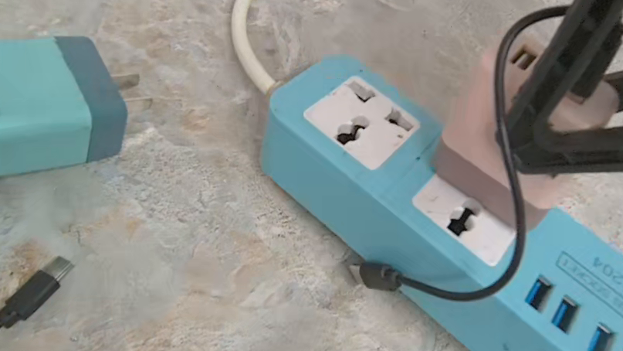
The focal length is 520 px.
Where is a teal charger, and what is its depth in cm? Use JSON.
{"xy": [45, 110], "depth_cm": 17.7}
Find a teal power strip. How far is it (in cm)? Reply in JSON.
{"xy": [585, 335], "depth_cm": 17.0}
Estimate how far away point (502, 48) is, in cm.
16.3
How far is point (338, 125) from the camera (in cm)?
19.8
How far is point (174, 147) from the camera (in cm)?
21.8
